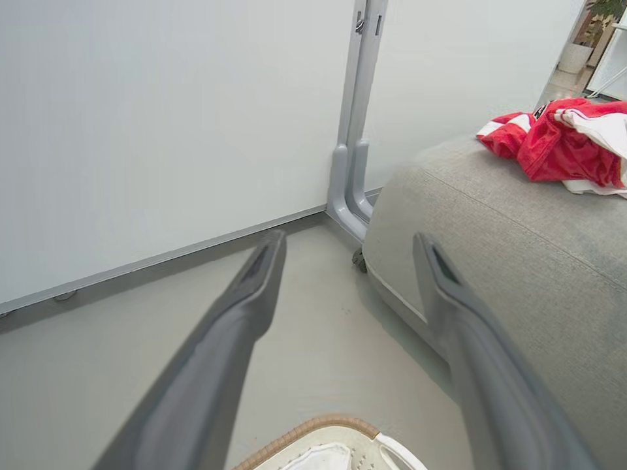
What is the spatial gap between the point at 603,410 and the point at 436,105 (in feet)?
2.649

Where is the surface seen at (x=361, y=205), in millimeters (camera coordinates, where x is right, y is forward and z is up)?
(133, 860, 80)

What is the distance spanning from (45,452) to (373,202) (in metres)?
0.873

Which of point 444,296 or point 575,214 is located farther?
point 575,214

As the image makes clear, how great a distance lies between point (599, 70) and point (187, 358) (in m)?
4.279

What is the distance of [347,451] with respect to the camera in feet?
1.234

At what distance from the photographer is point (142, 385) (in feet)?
1.729

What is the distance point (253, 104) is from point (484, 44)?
0.691m

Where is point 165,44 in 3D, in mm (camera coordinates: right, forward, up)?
(-216, 485, 281)

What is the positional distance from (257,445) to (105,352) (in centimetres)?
31.9

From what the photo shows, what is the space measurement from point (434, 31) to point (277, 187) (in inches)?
20.51

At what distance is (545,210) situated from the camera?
38.3 centimetres

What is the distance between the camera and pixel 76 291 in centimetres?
66.4

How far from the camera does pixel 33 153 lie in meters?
0.472

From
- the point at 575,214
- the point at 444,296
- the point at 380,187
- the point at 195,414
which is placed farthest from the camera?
the point at 380,187

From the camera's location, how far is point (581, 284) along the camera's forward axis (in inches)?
12.82

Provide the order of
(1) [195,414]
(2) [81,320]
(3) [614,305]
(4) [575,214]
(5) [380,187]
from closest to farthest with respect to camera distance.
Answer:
(1) [195,414], (3) [614,305], (4) [575,214], (2) [81,320], (5) [380,187]

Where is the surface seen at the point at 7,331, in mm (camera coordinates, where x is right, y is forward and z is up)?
(-552, 581, -175)

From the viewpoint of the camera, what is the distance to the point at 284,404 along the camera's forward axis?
0.516m

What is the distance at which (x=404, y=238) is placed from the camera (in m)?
0.509

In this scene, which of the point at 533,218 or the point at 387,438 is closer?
the point at 387,438

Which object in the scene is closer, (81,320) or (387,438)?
(387,438)

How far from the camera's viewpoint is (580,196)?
39.4cm
